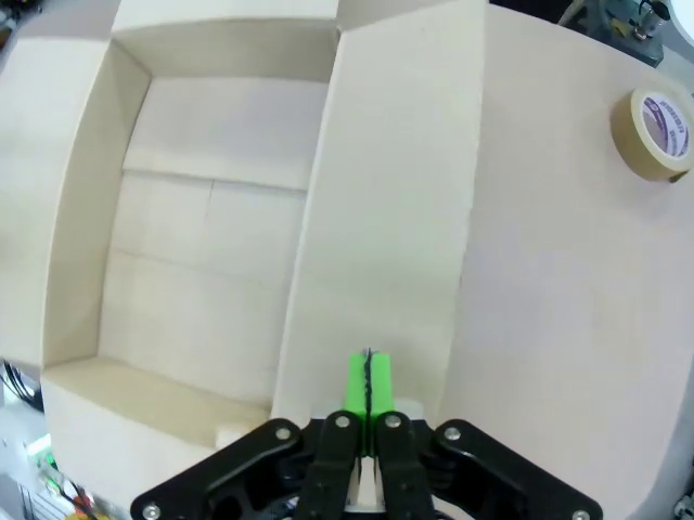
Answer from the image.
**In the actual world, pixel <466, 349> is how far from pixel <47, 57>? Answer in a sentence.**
The vector from pixel <466, 349> to pixel <47, 57> has a length of 0.536 meters.

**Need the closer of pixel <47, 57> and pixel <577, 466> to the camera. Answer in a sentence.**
Comparing pixel <47, 57> with pixel <577, 466>, the nearer to the camera is pixel <47, 57>.

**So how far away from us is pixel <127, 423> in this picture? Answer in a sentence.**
As far as I can tell, pixel <127, 423> is 0.275 meters from the camera.

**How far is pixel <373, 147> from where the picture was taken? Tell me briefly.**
The distance between the lens and pixel <373, 147> is 0.253 meters.

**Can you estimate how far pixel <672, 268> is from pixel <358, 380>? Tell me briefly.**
The straight-line distance between pixel <358, 380> and pixel <672, 268> is 0.439 meters.

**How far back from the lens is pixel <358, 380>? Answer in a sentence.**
In this image, the depth of pixel <358, 380> is roughly 0.127 meters.

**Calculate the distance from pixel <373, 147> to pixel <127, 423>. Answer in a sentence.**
Pixel <127, 423> lies at a distance from pixel <373, 147> of about 0.298 meters.

